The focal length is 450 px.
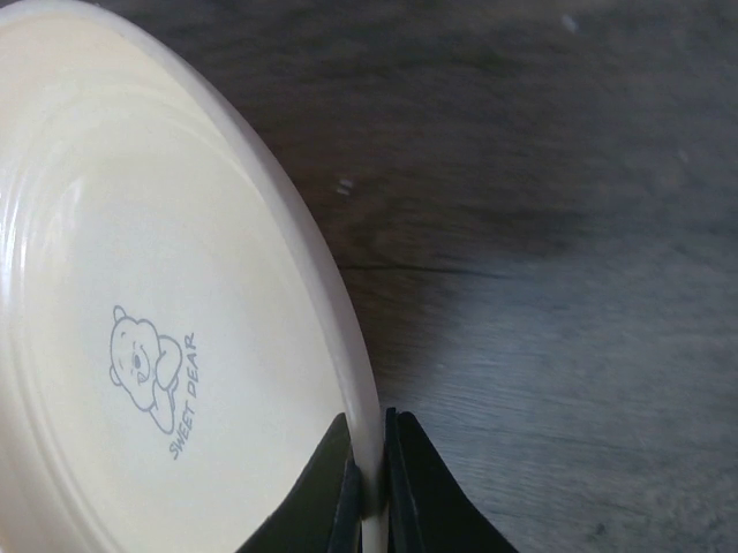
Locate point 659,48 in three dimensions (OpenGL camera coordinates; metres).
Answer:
(0.076, 0.059, -0.116)

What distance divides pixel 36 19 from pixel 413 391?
0.153 metres

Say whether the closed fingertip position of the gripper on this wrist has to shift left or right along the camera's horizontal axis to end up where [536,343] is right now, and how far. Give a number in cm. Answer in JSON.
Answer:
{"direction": "right", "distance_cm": 5.4}

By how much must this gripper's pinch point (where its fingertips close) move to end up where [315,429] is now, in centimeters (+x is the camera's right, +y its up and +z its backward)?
(-1.5, -0.5, -2.0)

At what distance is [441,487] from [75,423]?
16.3cm

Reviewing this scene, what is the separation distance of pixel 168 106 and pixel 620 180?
125 mm

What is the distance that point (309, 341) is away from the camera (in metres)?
0.112

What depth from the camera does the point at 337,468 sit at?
0.068 metres

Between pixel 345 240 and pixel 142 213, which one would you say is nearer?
pixel 142 213

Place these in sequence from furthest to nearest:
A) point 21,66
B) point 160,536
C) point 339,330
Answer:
point 160,536 → point 21,66 → point 339,330

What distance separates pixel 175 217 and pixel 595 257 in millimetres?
125

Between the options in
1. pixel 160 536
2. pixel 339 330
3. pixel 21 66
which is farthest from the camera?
pixel 160 536

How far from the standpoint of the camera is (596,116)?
0.124m

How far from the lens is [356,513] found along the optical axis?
0.065 m

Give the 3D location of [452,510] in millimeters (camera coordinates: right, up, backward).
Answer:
(11, -30, -56)

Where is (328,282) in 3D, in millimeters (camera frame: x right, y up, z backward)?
(-7, -1, -76)

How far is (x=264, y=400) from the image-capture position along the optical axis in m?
0.124

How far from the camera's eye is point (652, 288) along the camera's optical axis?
131 millimetres

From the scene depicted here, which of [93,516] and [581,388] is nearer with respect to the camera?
[581,388]

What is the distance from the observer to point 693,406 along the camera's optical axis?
13.6 cm

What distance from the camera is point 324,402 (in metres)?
0.112

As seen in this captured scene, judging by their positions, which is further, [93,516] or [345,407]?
[93,516]

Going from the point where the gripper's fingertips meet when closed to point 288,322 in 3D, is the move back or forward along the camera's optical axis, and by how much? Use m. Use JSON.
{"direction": "forward", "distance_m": 0.020}

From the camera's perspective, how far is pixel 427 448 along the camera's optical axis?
0.241 ft

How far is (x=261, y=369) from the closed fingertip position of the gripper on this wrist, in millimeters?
42

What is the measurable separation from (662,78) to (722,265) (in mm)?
54

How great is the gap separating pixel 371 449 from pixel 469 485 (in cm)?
11.2
